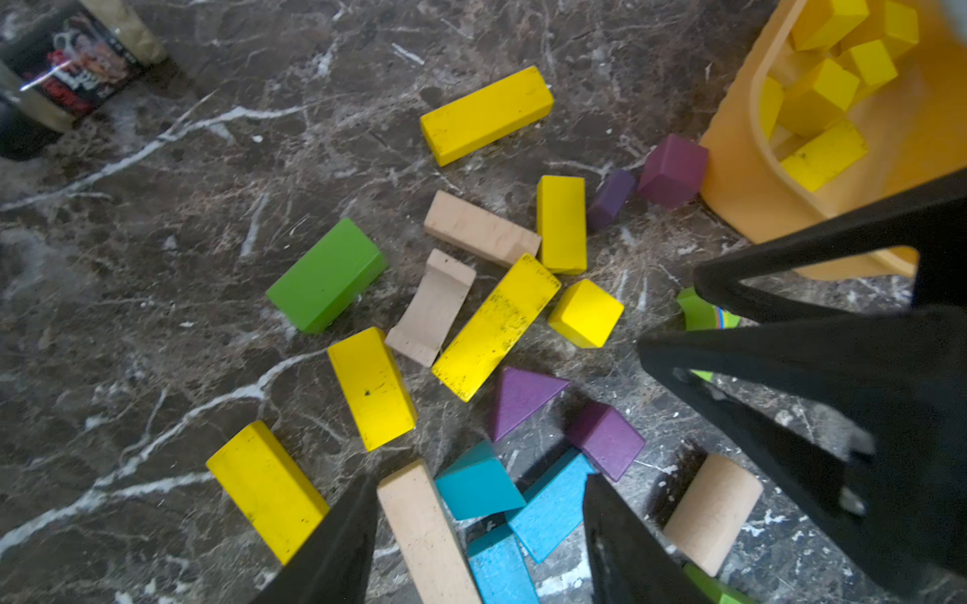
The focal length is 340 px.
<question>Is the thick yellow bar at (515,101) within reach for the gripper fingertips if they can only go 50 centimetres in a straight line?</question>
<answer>Yes.</answer>
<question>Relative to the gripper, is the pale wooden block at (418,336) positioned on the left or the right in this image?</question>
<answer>Left.</answer>
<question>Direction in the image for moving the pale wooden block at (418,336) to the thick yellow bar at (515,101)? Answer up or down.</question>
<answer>Up.</answer>
